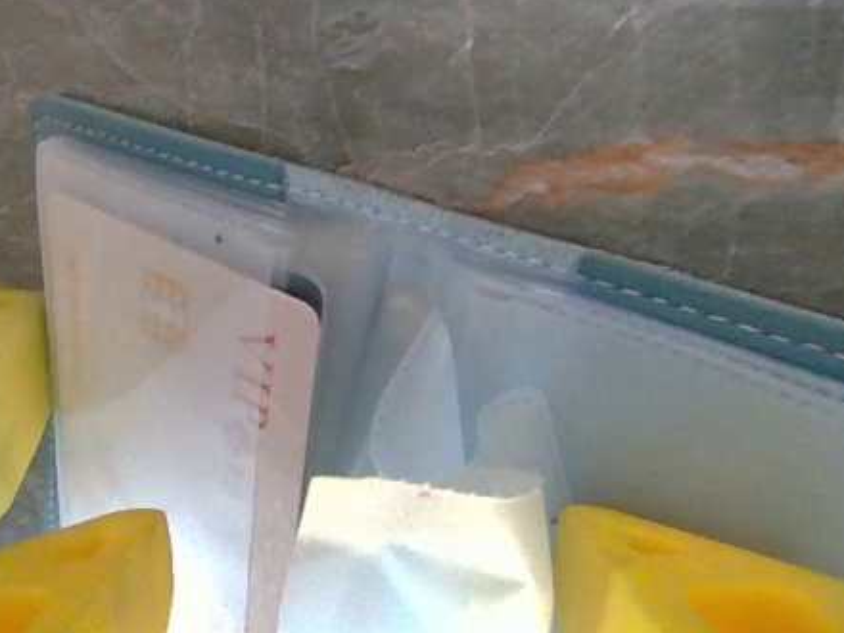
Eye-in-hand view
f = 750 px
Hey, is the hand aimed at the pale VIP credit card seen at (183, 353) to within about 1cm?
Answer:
nope
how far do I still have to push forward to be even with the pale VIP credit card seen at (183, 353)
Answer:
3.1cm
